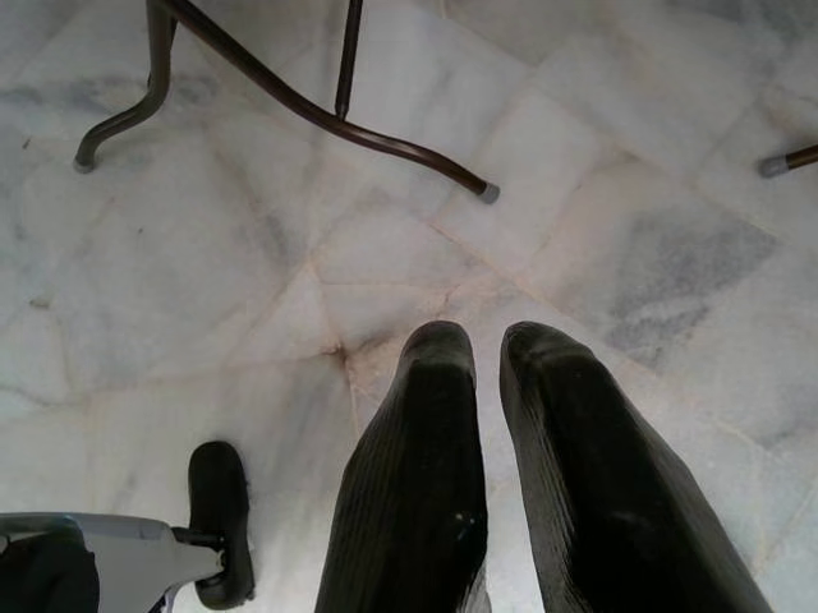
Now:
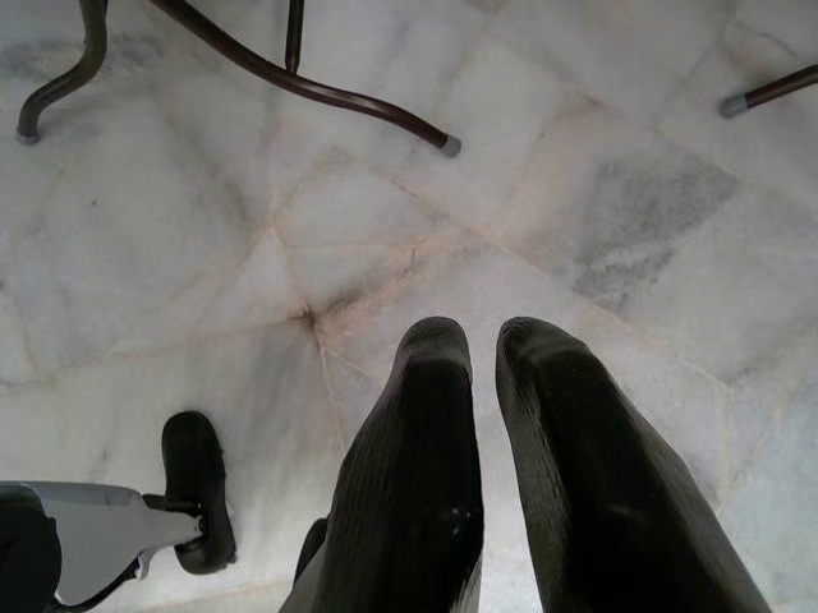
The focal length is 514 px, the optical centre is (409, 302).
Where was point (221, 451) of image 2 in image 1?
[246, 483]
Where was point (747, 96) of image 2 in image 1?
[787, 157]
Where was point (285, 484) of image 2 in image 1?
[308, 522]
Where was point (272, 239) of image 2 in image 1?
[309, 275]
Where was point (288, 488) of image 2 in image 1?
[310, 526]
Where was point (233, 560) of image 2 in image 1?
[251, 596]
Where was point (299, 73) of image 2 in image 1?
[347, 119]
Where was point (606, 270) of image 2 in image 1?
[640, 323]
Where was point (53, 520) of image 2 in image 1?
[93, 554]
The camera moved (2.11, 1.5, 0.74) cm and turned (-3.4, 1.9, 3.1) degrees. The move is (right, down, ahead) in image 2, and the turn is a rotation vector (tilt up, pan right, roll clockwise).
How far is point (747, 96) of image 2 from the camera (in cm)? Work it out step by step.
Same point in image 1: (787, 157)
Lens distortion: small
Corrected for the turn = (787, 157) rotated by (3.4, -1.9, -3.1) degrees = (759, 107)
Parallax in x = 759 − 747 = 12 px
Pixels from centre = 759 − 409 = 350 px
Depth = (focal length × move right − pixels from centre × move ahead) ÷ parallax = (514 × 2.11 − 350 × 0.74) ÷ 12 = (1084.54 − 259) ÷ 12 = 825.54 ÷ 12 = 68.8 cm
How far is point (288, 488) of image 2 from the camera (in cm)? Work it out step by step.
Same point in image 1: (310, 526)
Lens distortion: small
Corrected for the turn = (310, 526) rotated by (3.4, -1.9, -3.1) degrees = (306, 497)
Parallax in x = 306 − 288 = 18 px
Pixels from centre = 306 − 409 = -103 px
Depth = (focal length × move right − pixels from centre × move ahead) ÷ parallax = (514 × 2.11 − (-103) × 0.74) ÷ 18 = (1084.54 − (-76.22)) ÷ 18 = 1160.76 ÷ 18 = 64.5 cm
